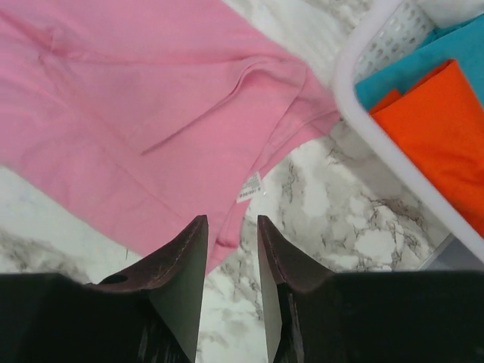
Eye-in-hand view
Straight-line range from the fingertips to the fabric seen at (459,43): 25.9 centimeters.
The straight-line distance between the gripper tips and the cloth seen at (144,107) is 17.1 centimeters.
Relative to my fingers, the white label is on my right.
To be level with the white label, the gripper must still advance 11.1 centimeters.
